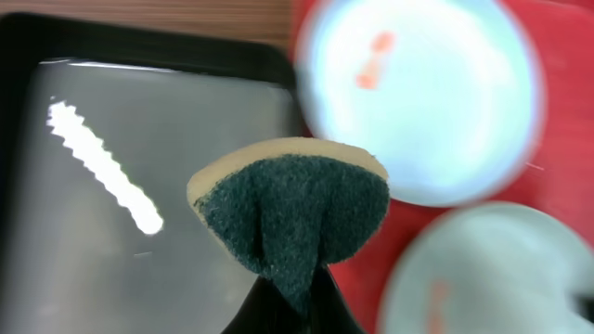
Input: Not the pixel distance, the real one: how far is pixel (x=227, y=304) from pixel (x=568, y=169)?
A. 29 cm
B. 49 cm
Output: A
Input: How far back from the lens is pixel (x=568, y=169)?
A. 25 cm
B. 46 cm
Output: A
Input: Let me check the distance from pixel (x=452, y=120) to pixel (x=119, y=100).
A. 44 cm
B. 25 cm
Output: B
